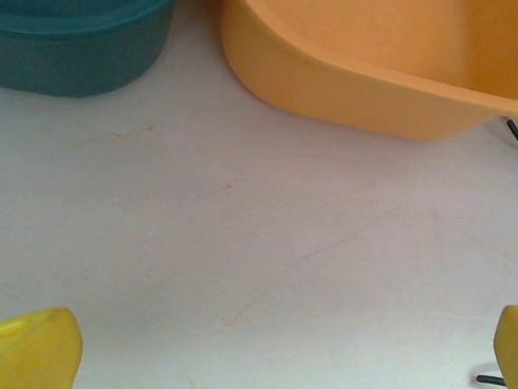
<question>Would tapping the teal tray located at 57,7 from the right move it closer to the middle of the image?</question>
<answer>no</answer>
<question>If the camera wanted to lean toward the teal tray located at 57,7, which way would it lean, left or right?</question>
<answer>left</answer>
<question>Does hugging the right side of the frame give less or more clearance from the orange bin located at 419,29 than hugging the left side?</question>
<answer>less</answer>
